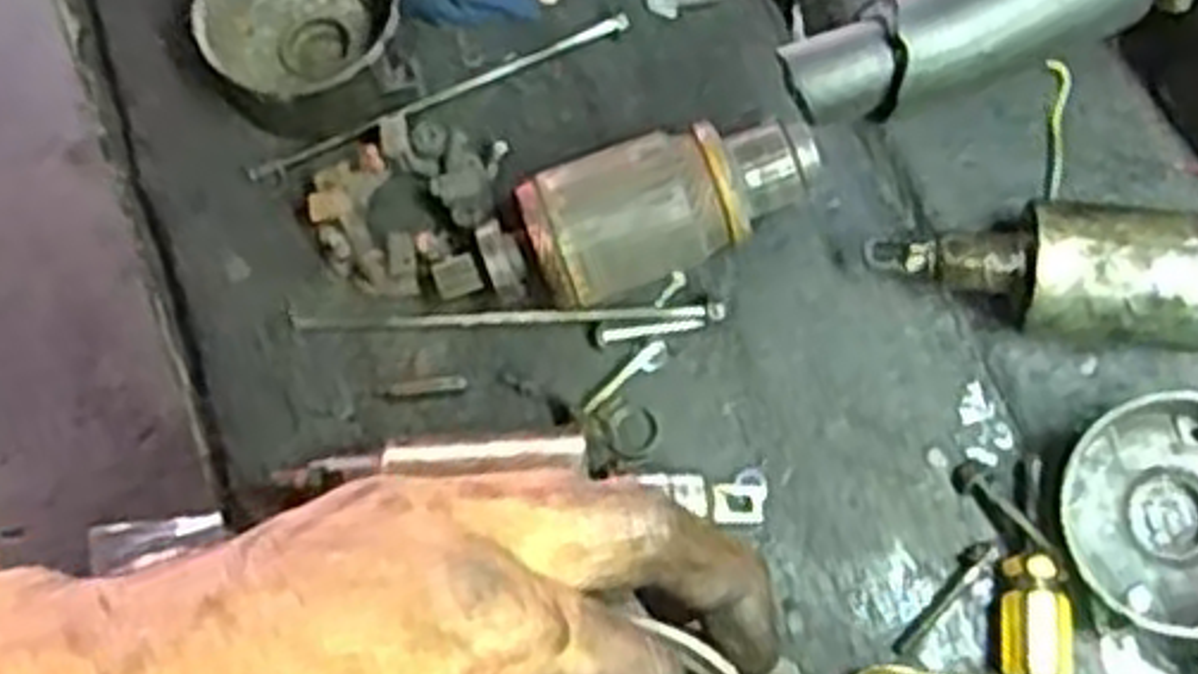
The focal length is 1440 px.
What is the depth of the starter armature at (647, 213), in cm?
54.6
